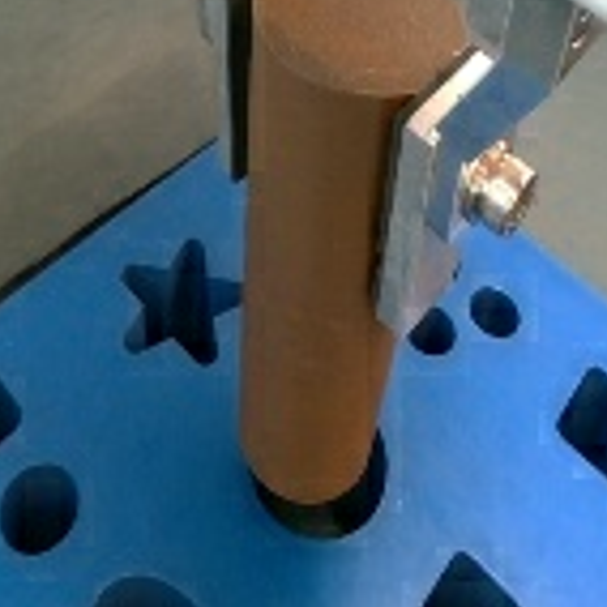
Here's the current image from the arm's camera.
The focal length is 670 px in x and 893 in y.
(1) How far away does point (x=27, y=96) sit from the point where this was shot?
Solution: 29.0 cm
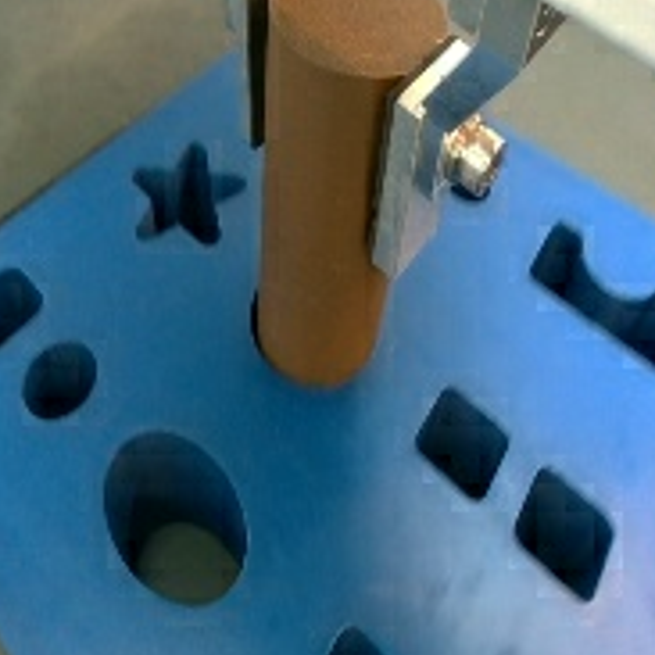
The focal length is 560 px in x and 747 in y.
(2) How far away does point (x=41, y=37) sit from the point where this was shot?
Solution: 25.8 cm
